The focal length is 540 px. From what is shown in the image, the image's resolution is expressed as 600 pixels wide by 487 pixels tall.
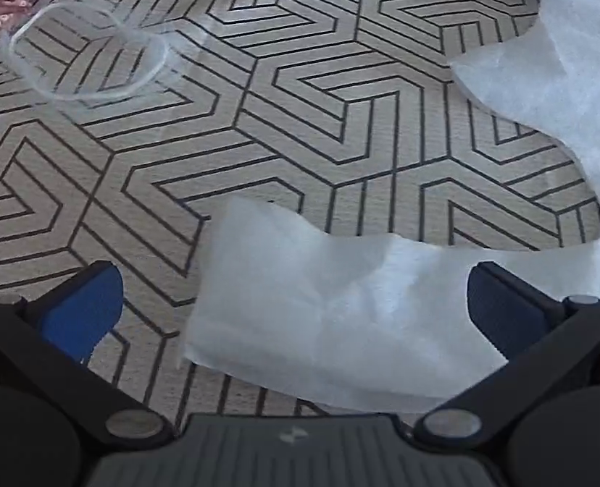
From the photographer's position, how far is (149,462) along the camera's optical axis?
0.194 ft

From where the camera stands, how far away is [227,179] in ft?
0.852

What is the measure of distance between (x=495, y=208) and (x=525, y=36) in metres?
0.140

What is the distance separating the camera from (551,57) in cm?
29.5

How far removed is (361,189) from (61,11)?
25.1 centimetres

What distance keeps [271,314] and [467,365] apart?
3.04 inches

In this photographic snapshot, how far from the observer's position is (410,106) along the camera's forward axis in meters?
0.293

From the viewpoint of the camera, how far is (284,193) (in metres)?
0.257

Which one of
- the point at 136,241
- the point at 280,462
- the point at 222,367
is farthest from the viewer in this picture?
the point at 136,241

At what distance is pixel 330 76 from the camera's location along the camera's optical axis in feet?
0.994

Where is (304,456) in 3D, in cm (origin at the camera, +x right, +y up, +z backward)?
(0.1, -2.6, -6.1)

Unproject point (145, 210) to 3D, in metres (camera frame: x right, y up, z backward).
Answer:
(-0.073, 0.014, -0.248)

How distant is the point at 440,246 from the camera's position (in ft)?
0.760

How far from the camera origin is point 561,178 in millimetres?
268

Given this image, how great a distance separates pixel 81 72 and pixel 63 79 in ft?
0.039

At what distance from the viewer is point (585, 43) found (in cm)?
30.3

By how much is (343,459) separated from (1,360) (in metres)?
0.055

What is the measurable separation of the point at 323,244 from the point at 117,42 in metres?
0.200

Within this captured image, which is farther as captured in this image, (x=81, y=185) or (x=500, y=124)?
(x=500, y=124)

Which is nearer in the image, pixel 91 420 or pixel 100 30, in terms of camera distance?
pixel 91 420

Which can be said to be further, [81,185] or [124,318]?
[81,185]

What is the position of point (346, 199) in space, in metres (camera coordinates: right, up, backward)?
(0.022, 0.021, -0.257)

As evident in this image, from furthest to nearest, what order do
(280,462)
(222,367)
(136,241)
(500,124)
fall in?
(500,124)
(136,241)
(222,367)
(280,462)
